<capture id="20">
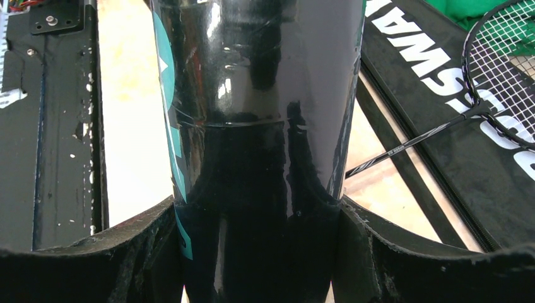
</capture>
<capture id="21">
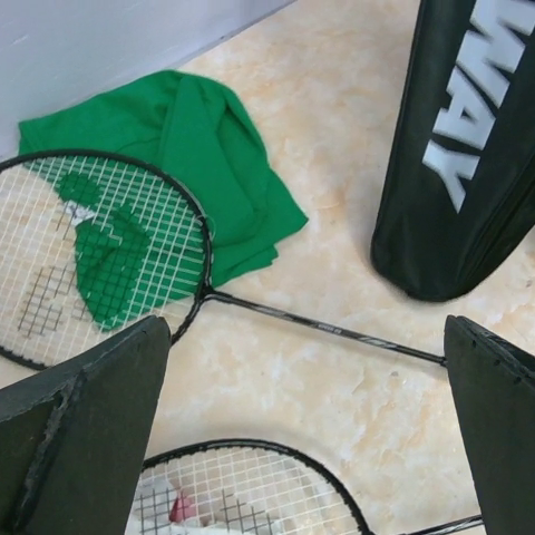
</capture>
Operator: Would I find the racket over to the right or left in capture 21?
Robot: left
